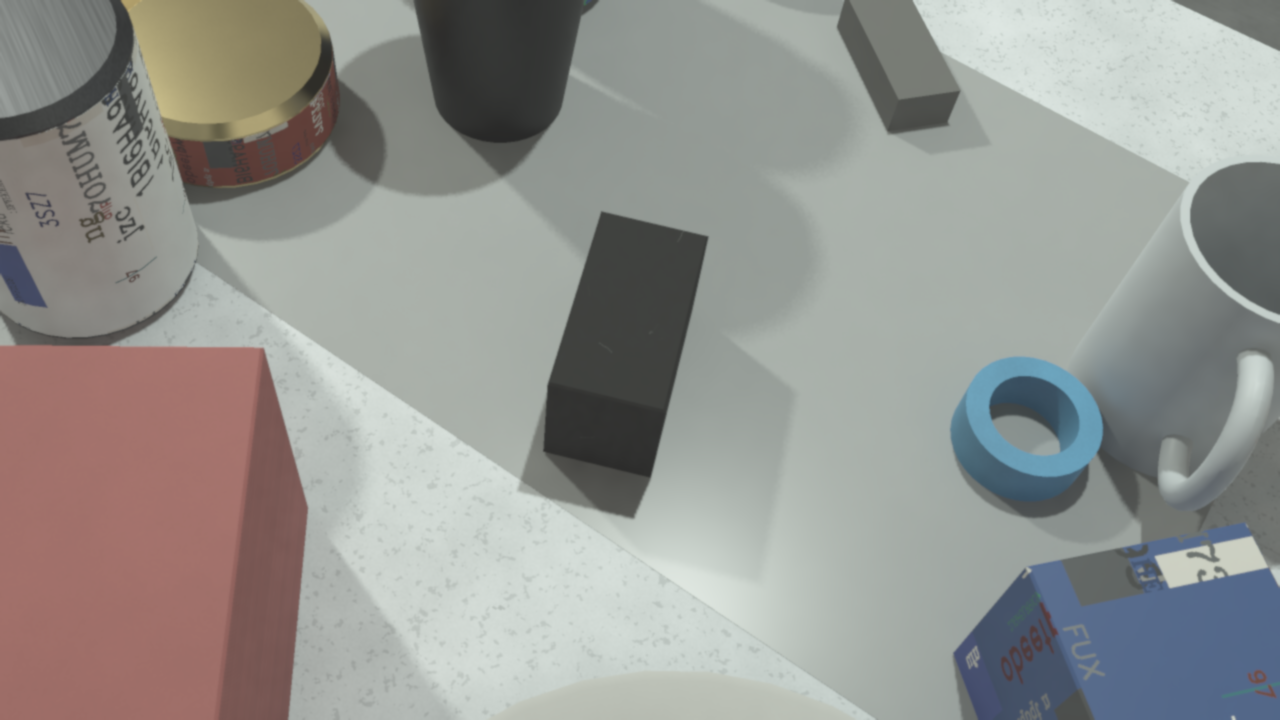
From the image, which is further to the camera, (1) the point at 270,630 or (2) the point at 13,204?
(2) the point at 13,204

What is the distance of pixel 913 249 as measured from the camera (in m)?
0.514

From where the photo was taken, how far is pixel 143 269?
44.1 cm

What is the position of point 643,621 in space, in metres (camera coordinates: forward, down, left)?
(0.422, 0.084, -0.001)

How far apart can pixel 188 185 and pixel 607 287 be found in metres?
0.179

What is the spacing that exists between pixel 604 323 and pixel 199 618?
167mm

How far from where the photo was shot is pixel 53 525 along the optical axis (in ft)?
1.037

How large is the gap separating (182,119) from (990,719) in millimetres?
343

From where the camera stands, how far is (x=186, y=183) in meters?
0.493

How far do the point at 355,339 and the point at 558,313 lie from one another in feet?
0.242

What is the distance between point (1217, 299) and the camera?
0.396 m

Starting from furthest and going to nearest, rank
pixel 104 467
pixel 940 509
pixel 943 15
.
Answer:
1. pixel 943 15
2. pixel 940 509
3. pixel 104 467

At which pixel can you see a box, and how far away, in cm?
(623, 344), 42.3 cm

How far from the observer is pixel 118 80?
385 millimetres

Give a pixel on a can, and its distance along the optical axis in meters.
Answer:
[239,85], 0.481 meters

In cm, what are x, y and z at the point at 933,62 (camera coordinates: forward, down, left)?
(54.4, -12.4, -12.2)

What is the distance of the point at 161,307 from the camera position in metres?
0.462

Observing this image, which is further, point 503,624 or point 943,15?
point 943,15

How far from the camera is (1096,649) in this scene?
0.353 meters
